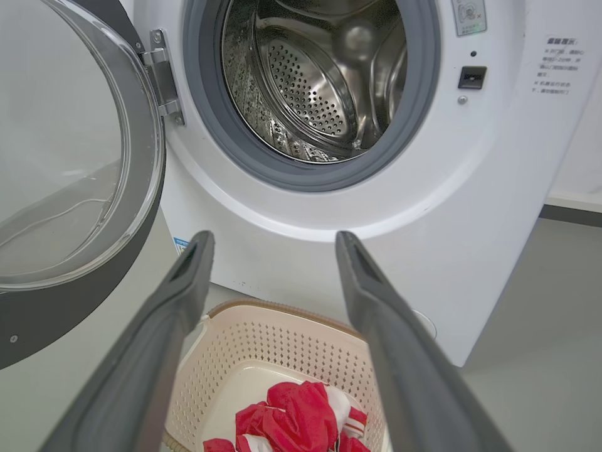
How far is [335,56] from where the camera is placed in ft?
2.343

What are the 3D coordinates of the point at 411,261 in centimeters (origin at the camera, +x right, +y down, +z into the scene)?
(15.7, 5.1, 46.5)

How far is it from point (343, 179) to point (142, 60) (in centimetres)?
33.3

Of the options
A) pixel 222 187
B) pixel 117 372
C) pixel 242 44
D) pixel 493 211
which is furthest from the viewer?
pixel 242 44

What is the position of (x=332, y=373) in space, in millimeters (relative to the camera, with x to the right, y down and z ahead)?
(52, 249, 531)

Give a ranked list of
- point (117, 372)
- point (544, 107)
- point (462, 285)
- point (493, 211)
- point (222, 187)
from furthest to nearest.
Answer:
point (222, 187) → point (462, 285) → point (493, 211) → point (544, 107) → point (117, 372)

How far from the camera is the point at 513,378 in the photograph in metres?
0.566

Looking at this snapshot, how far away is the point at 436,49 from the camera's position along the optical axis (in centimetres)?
32.7

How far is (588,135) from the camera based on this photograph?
79.1 centimetres

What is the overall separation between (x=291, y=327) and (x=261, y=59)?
0.648m

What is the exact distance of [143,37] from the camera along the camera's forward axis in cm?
43.7

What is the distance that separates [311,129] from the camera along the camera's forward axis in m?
0.834

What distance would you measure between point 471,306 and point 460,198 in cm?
17.9

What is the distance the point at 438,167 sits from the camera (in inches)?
15.43

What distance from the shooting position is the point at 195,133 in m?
0.509

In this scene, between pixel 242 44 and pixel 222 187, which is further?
pixel 242 44

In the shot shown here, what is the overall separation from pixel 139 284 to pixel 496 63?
0.825 m

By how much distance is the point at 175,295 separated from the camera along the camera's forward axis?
0.273 ft

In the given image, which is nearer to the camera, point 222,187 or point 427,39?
point 427,39

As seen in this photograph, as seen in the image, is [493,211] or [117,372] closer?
[117,372]

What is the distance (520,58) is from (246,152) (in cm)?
35.8

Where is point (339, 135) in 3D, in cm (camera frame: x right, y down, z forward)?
(9.6, -23.2, 81.2)

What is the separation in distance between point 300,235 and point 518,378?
0.457 m
